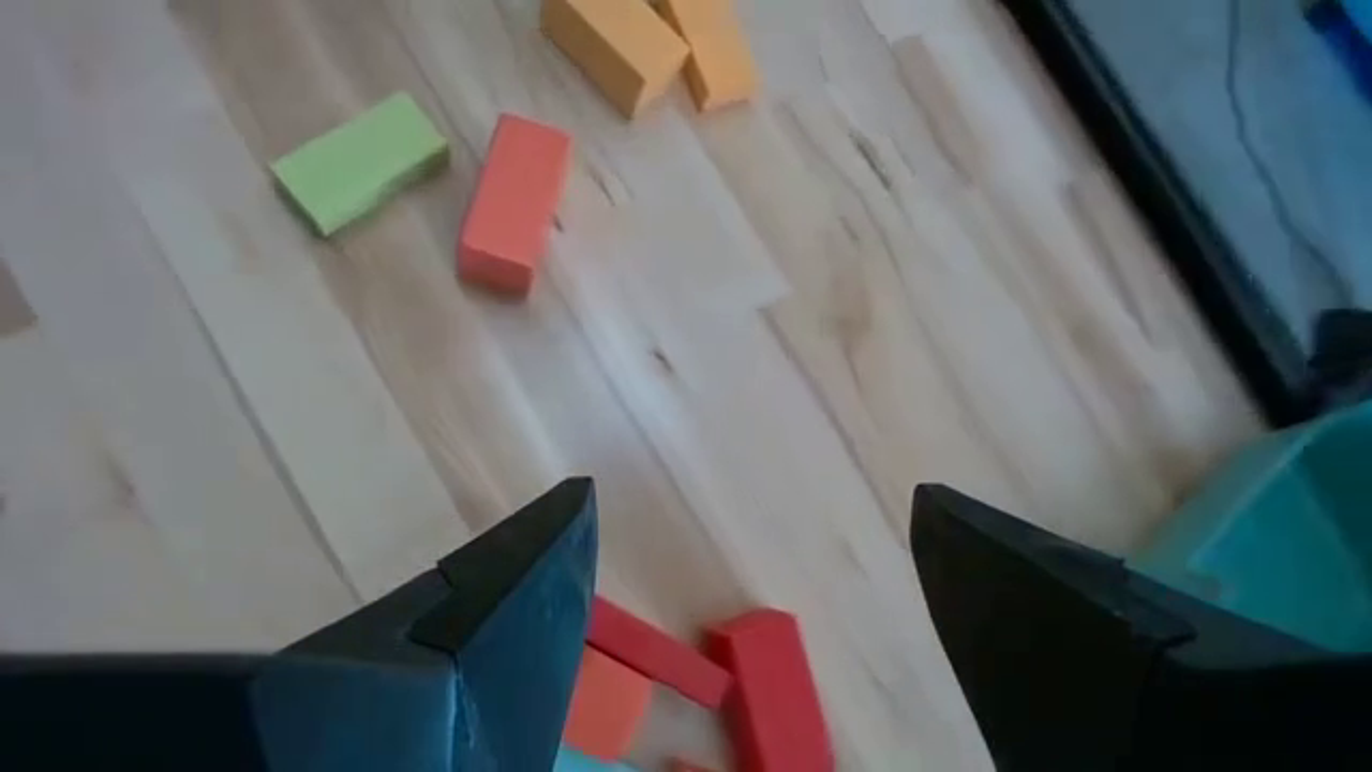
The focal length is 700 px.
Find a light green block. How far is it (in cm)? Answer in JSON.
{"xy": [359, 161], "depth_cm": 26.8}
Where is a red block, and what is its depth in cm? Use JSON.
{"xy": [774, 717], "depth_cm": 25.2}
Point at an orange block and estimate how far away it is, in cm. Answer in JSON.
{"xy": [502, 239], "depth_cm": 26.2}
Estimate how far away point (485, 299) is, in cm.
28.5
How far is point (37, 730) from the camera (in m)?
0.035
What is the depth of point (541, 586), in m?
0.078
